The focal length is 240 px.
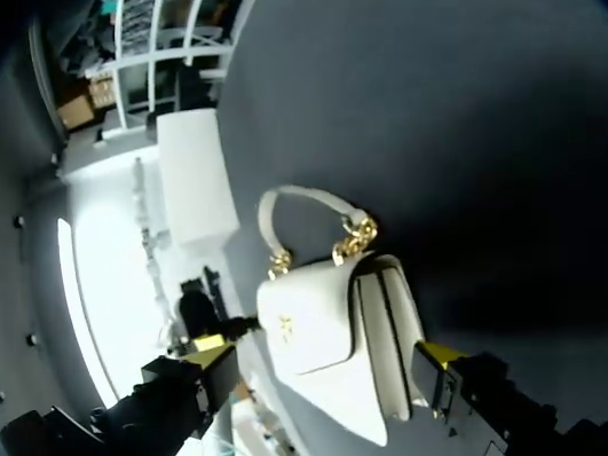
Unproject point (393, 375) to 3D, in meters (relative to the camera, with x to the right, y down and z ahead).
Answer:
(0.058, 0.096, 0.131)

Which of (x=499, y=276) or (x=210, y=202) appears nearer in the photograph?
(x=499, y=276)

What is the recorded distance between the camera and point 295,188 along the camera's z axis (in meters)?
0.251

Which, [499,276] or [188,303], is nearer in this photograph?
[499,276]

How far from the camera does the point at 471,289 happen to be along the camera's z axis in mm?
110

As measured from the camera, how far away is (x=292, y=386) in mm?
237

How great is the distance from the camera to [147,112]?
2601mm

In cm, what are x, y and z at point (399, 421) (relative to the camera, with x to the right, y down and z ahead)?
(9.3, 19.3, 17.4)

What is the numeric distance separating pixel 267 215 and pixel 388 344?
0.237 m

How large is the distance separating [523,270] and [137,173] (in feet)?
8.340

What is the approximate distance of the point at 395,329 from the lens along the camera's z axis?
144mm

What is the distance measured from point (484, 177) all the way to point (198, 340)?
13.11 inches

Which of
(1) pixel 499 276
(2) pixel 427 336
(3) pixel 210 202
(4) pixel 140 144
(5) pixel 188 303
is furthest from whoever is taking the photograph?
(4) pixel 140 144

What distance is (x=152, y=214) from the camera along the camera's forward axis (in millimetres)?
2319

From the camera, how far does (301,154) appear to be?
237 millimetres

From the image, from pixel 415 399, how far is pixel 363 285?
0.114 m

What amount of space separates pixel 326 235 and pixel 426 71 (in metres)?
0.163

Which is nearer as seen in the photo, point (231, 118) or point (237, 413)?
point (231, 118)

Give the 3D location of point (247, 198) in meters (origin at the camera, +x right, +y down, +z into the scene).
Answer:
(-0.096, -0.051, 0.407)

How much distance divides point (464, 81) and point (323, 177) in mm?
143

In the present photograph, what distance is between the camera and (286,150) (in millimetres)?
261

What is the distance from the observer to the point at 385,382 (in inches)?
5.12

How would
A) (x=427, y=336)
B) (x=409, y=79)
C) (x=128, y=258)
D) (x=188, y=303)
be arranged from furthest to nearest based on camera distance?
(x=128, y=258)
(x=188, y=303)
(x=427, y=336)
(x=409, y=79)
